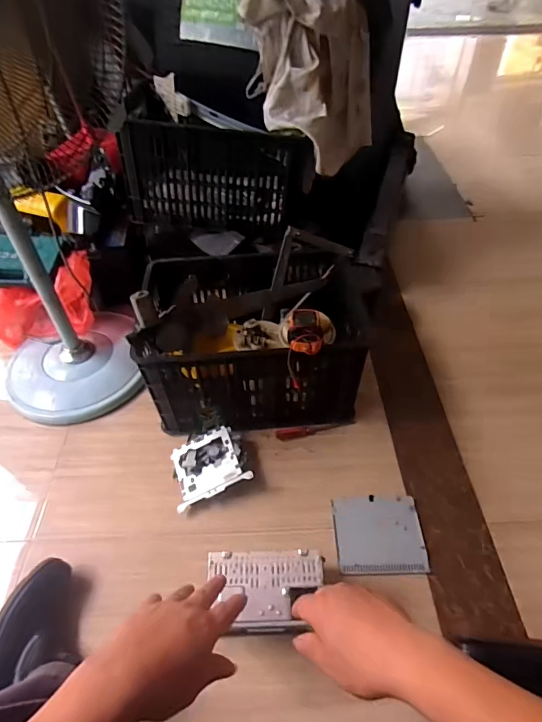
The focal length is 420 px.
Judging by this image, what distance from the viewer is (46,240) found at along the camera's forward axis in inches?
53.60

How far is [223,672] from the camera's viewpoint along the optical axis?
385mm

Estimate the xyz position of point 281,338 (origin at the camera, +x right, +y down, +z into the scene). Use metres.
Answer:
(0.022, -0.048, 0.914)

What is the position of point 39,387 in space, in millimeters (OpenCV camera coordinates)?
(-643, 73, 1164)

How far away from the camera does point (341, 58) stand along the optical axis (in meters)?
1.097

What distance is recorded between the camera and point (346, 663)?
13.29 inches

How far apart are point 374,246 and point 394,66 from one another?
0.851 m

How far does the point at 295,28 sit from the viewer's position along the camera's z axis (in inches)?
40.39

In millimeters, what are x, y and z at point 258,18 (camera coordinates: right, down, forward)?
(-31, -824, 1007)

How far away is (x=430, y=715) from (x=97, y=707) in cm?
24.1

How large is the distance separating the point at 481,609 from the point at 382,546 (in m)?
0.196

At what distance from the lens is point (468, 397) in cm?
129.1

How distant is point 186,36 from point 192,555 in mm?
1324

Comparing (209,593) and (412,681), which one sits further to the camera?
(209,593)

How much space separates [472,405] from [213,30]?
128.2cm

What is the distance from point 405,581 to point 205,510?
42.8 centimetres

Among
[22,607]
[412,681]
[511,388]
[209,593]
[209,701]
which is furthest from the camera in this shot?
[511,388]

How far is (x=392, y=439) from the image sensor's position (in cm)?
101.6

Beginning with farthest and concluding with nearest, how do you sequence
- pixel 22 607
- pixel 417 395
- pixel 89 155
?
pixel 89 155, pixel 417 395, pixel 22 607

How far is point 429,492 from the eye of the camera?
0.916 meters

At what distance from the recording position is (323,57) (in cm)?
107.4

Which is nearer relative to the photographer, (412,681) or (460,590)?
(412,681)

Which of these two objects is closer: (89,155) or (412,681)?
(412,681)
